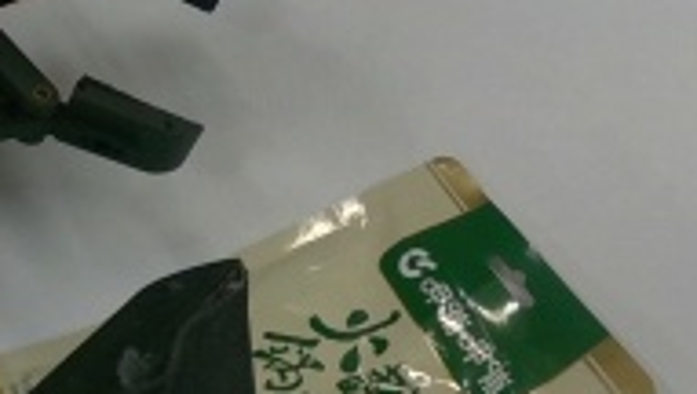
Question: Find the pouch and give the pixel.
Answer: [403, 373]

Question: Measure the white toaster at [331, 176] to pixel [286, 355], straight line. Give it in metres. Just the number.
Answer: Not in frame.

